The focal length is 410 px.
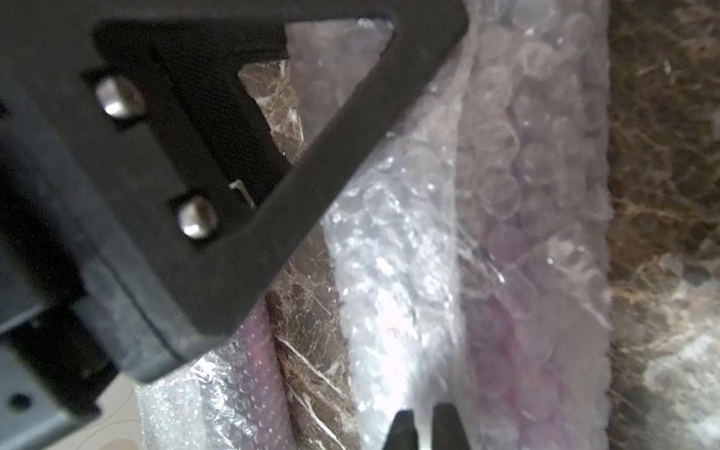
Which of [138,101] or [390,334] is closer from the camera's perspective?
[138,101]

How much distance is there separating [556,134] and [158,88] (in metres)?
0.079

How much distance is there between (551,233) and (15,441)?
10.1 centimetres

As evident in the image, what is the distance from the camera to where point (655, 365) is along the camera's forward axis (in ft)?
0.345

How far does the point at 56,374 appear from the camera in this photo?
0.241 feet

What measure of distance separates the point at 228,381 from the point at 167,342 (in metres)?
0.236

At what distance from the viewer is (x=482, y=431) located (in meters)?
0.090

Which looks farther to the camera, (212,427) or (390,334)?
(212,427)

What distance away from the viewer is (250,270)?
0.256ft

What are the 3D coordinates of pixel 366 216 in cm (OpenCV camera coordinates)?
(0.2, -0.2, 9.4)

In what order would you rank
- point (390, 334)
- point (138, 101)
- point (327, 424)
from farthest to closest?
point (327, 424) > point (390, 334) > point (138, 101)

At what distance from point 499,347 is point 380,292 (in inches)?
1.12

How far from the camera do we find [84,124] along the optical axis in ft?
0.220

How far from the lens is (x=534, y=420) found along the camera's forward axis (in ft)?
0.301

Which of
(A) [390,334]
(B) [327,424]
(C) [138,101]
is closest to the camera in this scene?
(C) [138,101]

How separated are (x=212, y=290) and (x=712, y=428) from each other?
0.412 feet

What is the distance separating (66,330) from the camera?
2.99 inches

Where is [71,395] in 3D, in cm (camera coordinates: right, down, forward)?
(-4.4, 2.5, 7.4)

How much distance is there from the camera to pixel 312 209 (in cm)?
8.0

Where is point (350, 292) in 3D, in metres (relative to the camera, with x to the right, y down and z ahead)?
(-0.001, 0.015, 0.101)

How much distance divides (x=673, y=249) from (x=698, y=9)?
5.3 cm

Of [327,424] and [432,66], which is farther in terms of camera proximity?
[327,424]

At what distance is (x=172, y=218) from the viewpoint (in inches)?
2.88
